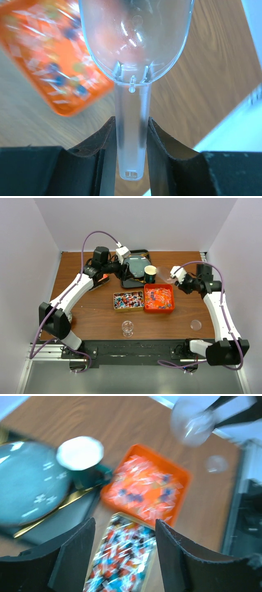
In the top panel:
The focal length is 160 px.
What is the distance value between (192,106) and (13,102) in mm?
396

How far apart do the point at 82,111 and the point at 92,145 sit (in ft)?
0.861

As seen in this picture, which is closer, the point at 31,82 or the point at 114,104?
the point at 31,82

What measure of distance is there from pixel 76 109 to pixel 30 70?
4.01 inches

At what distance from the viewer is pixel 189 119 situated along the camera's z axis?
0.429 meters

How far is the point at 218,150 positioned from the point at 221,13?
50.1 cm

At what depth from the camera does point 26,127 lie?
11.85 inches

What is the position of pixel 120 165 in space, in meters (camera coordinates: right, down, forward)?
(-0.009, 0.059, 0.141)

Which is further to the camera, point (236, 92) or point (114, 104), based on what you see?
point (236, 92)

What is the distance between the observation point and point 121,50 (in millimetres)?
101

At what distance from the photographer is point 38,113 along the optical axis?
1.001 feet

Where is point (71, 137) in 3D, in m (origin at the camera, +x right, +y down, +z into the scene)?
(-0.120, 0.080, 0.331)

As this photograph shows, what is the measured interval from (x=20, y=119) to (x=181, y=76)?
1.158 feet

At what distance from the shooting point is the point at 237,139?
471mm

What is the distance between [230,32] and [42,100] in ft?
1.609

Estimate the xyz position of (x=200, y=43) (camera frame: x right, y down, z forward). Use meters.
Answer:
(0.176, -0.137, 0.410)

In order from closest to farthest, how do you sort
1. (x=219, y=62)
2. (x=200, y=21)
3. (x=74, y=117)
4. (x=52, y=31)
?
(x=52, y=31)
(x=74, y=117)
(x=200, y=21)
(x=219, y=62)

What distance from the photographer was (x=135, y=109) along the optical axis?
115 millimetres

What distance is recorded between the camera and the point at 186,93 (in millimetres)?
415

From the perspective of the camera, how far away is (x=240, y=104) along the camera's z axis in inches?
19.32

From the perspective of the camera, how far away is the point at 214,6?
1.346ft

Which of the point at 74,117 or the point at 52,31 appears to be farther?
the point at 74,117

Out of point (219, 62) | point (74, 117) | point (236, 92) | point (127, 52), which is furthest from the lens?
point (236, 92)
